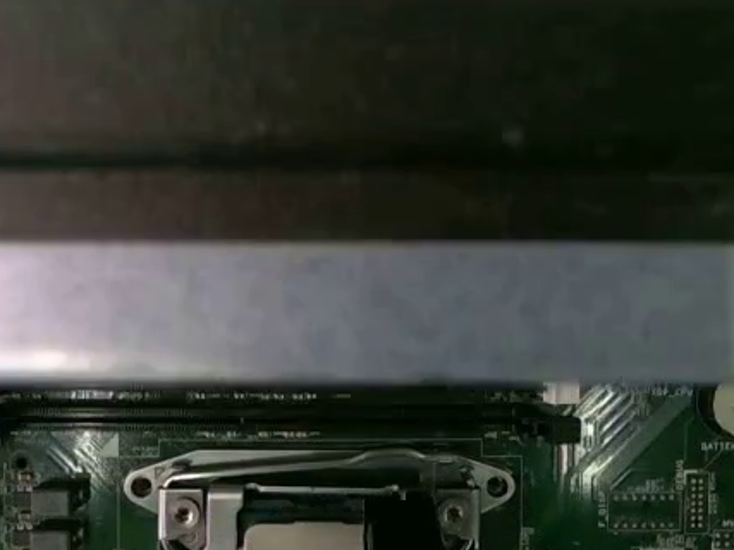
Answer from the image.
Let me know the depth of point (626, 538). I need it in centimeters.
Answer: 18.5 cm
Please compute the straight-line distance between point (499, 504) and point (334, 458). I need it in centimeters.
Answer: 4.6 cm
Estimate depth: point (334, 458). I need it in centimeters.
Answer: 18.0 cm
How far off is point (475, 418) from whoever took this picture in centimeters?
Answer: 18.2 cm
